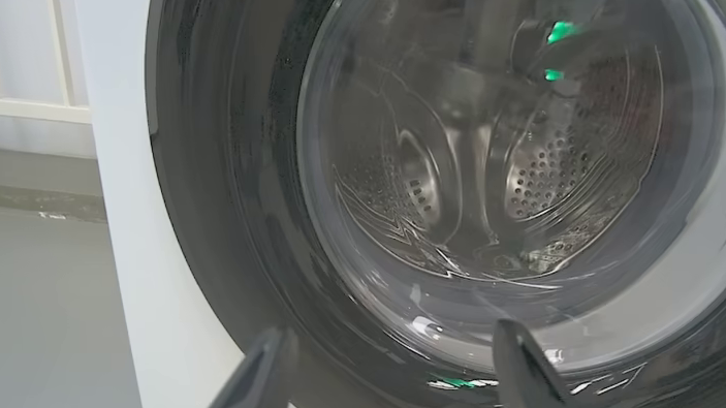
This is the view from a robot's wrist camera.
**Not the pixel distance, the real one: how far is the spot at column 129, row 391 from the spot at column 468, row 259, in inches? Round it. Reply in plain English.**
The estimated distance from the spot at column 468, row 259 to the spot at column 129, row 391 is 22 inches.

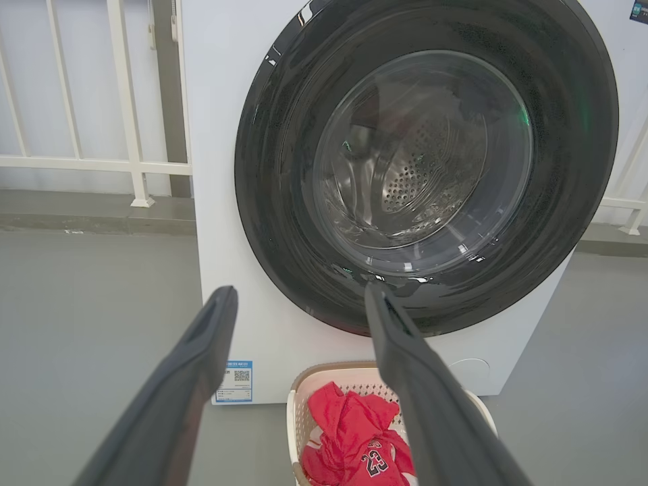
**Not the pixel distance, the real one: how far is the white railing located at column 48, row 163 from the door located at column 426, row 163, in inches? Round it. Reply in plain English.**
The estimated distance from the door located at column 426, row 163 to the white railing located at column 48, row 163 is 51 inches.

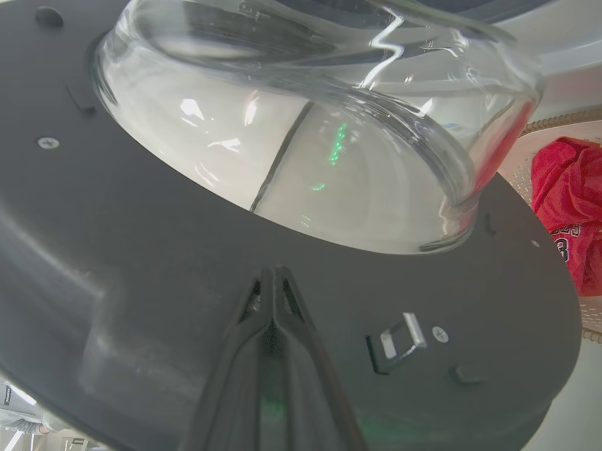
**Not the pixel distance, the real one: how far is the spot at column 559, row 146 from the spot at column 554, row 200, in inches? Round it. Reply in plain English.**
The estimated distance from the spot at column 554, row 200 to the spot at column 559, row 146 is 3 inches.

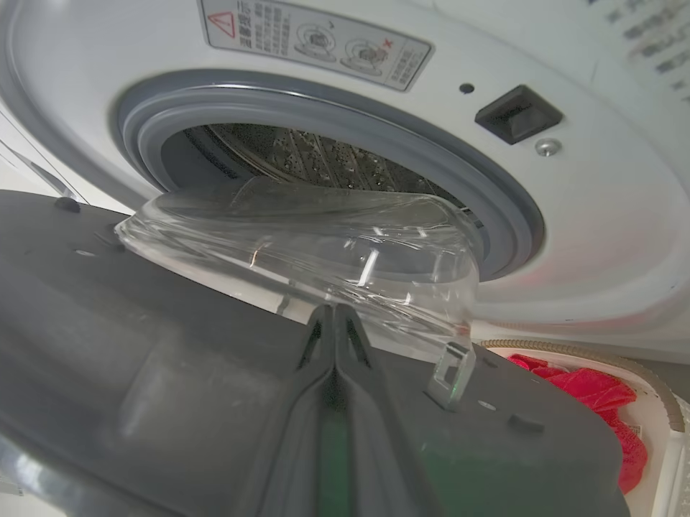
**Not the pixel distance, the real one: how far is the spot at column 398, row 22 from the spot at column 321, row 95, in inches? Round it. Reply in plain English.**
The estimated distance from the spot at column 321, row 95 to the spot at column 398, row 22 is 2 inches.

